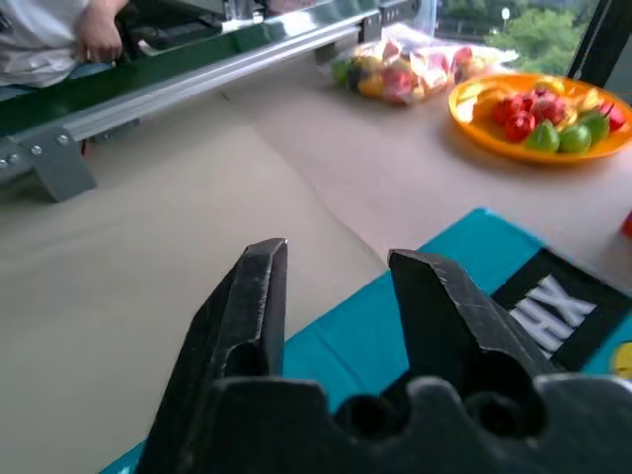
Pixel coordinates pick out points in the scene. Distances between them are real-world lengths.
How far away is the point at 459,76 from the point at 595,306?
1.153 feet

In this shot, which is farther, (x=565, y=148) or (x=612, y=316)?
(x=565, y=148)

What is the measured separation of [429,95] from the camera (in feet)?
1.418

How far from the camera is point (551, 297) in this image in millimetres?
169

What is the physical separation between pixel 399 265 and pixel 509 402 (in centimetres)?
4.5

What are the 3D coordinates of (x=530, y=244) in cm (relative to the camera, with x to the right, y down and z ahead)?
(11.3, 0.3, 19.9)

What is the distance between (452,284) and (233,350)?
0.042 m

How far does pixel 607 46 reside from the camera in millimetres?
701

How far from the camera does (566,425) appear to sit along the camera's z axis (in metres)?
0.053

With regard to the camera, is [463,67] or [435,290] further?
[463,67]

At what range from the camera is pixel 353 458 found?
0.161 feet

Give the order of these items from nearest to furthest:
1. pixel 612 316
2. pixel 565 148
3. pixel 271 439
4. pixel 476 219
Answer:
pixel 271 439
pixel 612 316
pixel 476 219
pixel 565 148

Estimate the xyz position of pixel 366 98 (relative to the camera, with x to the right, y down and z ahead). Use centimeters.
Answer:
(6.5, -16.4, 45.6)

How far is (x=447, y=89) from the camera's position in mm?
446

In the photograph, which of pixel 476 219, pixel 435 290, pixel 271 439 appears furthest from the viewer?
pixel 476 219

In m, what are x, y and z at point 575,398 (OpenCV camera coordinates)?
(0.038, 0.023, 0.056)

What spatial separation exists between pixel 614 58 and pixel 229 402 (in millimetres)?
932

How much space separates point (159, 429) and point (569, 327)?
0.161 m

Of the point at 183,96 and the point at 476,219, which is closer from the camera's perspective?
the point at 476,219

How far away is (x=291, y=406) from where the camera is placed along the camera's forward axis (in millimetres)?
55

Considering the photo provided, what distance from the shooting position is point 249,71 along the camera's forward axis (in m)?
0.393

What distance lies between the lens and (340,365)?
0.534 feet

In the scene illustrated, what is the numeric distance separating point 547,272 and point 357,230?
0.425ft
